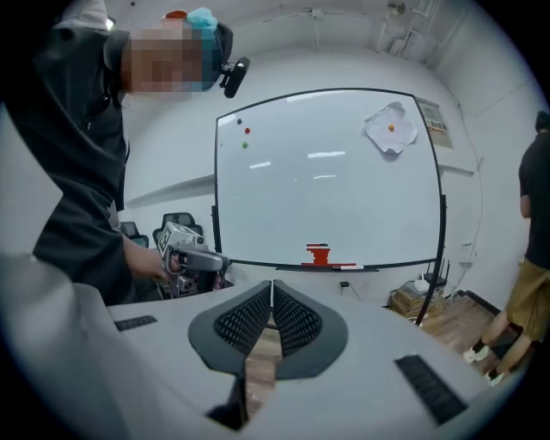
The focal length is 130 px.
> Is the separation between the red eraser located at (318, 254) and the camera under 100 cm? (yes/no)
yes
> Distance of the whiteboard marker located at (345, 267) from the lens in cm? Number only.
53.3
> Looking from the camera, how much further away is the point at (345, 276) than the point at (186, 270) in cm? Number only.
81.5
